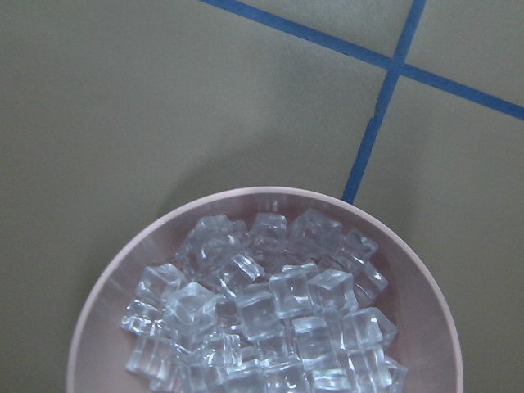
What's the minimum gripper opening that fits around the ice at 288,286? (in metres) No need to be exact.

0.02

Camera-to-ice at 288,286 range? (in metres) No need to be exact.

0.23

what is distance of the pink bowl at 426,345 to the camera
(in metres) No need to be exact.

0.22

